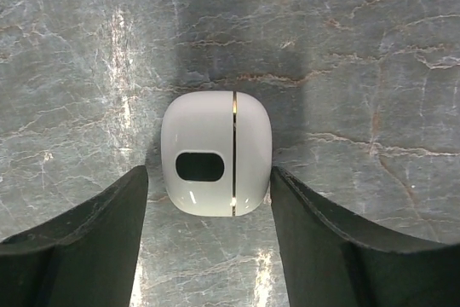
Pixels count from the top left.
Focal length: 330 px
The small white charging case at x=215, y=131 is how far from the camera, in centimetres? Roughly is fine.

The small white charging case at x=215, y=131 sits about 13 cm away.

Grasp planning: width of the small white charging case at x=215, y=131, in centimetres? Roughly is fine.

Around 4 cm across.

